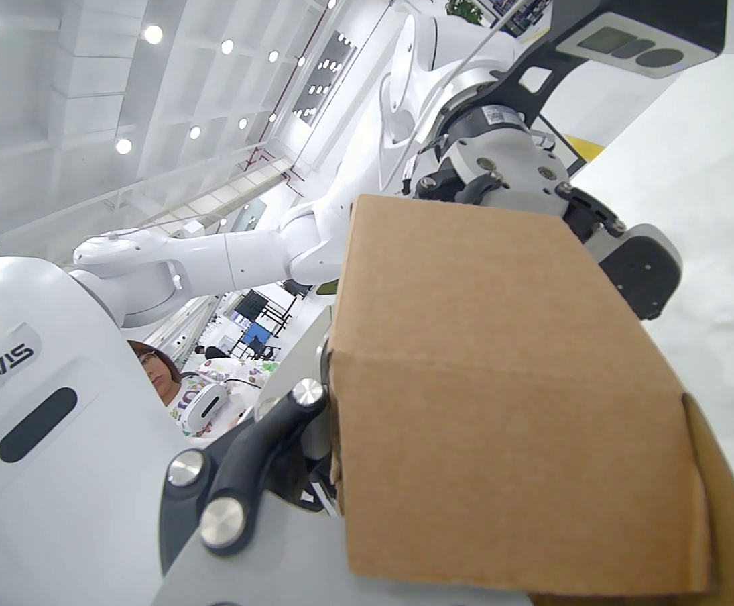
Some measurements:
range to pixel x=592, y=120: 60 in.
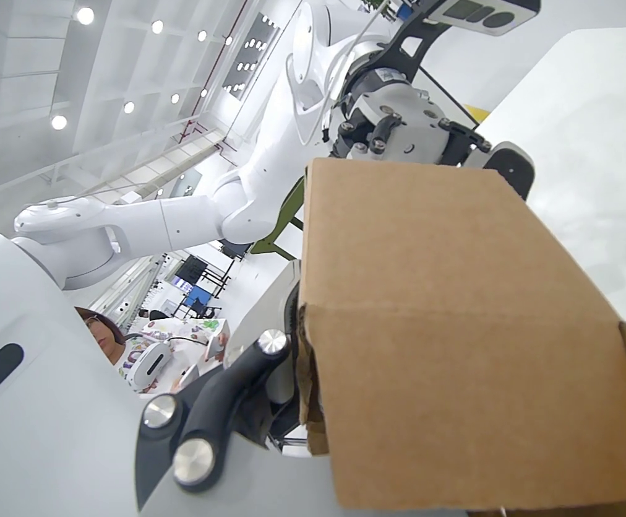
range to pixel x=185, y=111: 263 in.
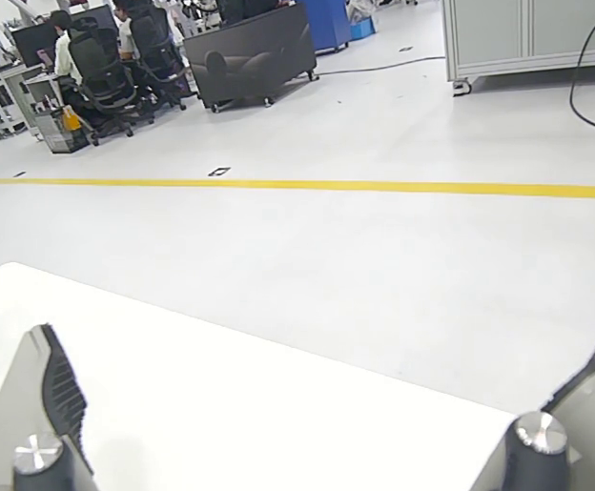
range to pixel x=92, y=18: 139 in.
